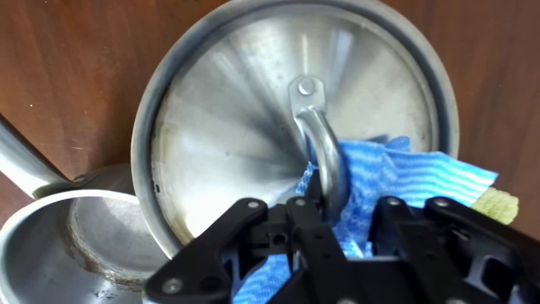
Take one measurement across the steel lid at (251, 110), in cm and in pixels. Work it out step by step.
Actual size: about 17.9 cm
Opposite edges: (131, 152), (433, 48)
Size in pixels = sqrt((433 - 131)^2 + (152 - 48)^2) = 319 px
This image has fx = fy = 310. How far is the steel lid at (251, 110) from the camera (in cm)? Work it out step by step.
Depth = focal length * actual size / size in pixels = 310 * 17.9 / 319 = 17.4 cm
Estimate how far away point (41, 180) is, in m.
0.196
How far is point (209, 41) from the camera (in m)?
0.164
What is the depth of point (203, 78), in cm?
17.0
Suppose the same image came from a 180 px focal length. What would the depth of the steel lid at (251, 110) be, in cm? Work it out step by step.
Depth = focal length * actual size / size in pixels = 180 * 17.9 / 319 = 10.1 cm
